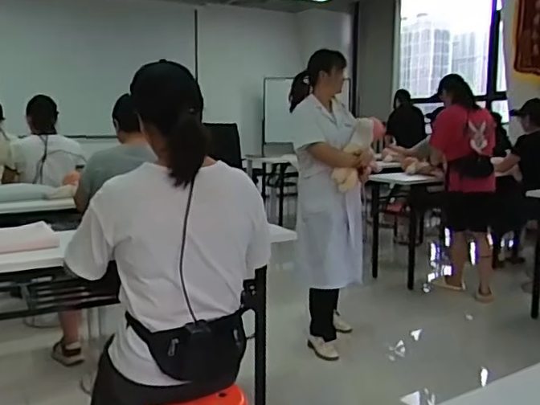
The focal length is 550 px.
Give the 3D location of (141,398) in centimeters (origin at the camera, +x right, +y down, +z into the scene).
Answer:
(-30.6, 46.9, 131.0)

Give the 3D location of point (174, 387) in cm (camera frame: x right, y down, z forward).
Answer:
(-22.0, 42.8, 126.8)

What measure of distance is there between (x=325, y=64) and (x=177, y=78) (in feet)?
4.685

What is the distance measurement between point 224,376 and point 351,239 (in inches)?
52.30

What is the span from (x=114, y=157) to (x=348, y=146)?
41.08 inches

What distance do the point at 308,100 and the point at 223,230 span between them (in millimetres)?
1409

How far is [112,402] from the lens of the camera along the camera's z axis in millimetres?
1370

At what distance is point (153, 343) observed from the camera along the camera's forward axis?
126.2 cm

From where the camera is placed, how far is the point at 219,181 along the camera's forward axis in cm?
127.4

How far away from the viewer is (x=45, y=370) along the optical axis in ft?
8.003

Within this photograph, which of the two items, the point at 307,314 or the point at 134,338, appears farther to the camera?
the point at 307,314

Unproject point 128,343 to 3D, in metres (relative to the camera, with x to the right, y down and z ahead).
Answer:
(-0.333, 0.331, 1.290)

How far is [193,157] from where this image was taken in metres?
1.246

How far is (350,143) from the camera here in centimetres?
255.6

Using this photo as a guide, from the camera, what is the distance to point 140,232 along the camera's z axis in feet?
4.078

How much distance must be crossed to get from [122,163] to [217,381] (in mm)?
1160

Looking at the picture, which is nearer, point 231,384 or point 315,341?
point 231,384

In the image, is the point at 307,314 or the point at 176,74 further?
the point at 307,314

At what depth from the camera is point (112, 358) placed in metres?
1.317

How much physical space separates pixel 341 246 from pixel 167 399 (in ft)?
4.597

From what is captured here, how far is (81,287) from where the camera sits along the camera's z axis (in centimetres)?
225.7
